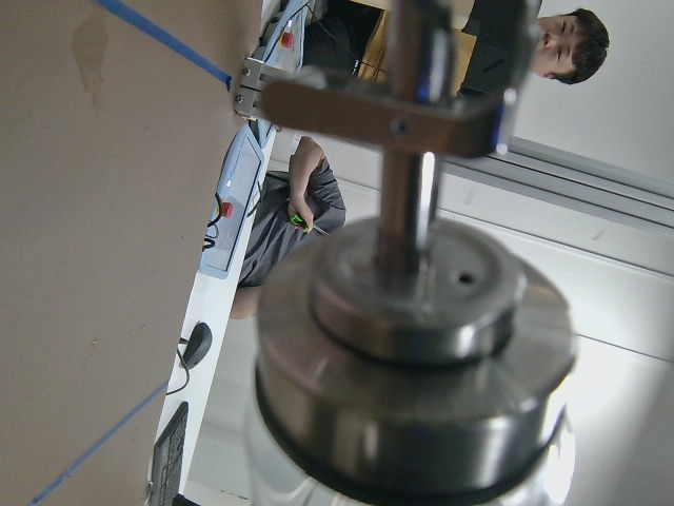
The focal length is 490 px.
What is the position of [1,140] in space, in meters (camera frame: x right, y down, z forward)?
(-0.182, -0.060, 0.261)

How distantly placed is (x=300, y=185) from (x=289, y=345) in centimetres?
151.0

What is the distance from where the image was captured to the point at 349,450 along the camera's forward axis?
127 mm

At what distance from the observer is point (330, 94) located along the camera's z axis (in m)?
0.13

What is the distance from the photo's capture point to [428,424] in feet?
0.39

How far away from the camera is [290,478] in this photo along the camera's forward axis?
0.17m

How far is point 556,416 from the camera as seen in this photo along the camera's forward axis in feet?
0.45

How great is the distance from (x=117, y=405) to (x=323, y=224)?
50.61 inches

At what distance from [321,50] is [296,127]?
141.6cm

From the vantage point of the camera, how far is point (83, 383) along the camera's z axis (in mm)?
433

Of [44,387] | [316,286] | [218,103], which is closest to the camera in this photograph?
[316,286]

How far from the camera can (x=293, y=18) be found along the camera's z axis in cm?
98.6

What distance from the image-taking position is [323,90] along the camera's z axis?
12.8cm

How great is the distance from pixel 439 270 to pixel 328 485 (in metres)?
0.07

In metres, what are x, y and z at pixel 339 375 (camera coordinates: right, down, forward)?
(0.000, 0.033, 0.129)

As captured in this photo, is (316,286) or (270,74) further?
(270,74)

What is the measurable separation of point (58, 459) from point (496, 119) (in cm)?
47.1

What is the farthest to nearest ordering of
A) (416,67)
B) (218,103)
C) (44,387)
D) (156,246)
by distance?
(218,103) > (156,246) > (44,387) > (416,67)

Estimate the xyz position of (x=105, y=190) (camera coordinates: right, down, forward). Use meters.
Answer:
(-0.180, -0.047, 0.376)

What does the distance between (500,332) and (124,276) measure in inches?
15.69

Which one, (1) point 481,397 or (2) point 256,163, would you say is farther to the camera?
(2) point 256,163

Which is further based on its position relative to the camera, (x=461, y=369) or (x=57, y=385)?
(x=57, y=385)

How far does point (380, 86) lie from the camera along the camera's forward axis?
0.13m
